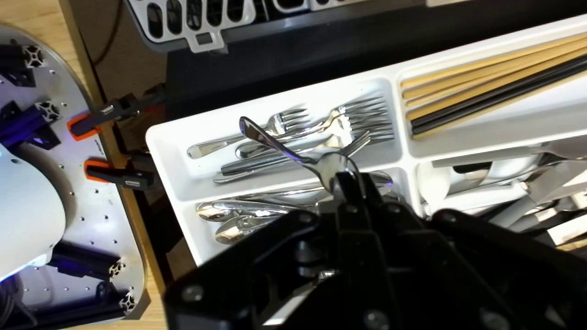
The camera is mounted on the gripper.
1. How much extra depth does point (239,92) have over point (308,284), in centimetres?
About 26.7 centimeters
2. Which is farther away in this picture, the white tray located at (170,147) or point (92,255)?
Point (92,255)
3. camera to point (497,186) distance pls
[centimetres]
About 35.3 centimeters
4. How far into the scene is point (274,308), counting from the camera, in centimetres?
About 11.0 centimeters
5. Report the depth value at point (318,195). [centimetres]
About 40.7 centimeters
